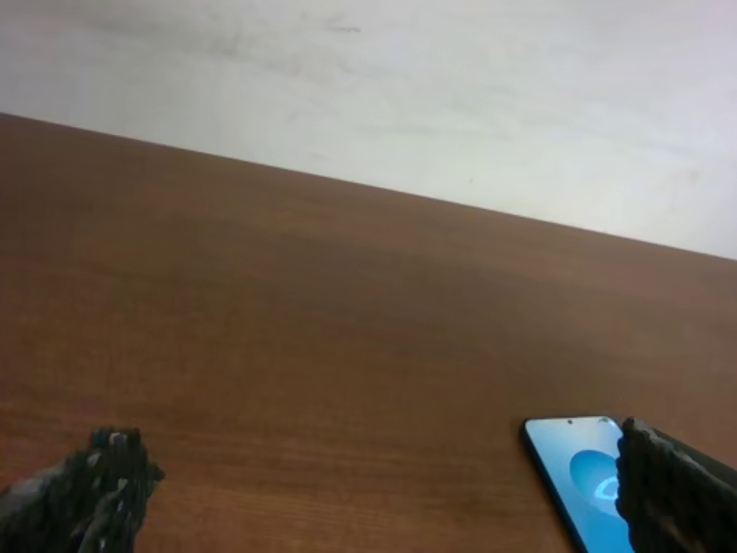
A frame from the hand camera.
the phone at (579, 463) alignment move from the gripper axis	right by 12.1 centimetres, then down by 17.0 centimetres
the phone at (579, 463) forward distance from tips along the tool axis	15.9 centimetres
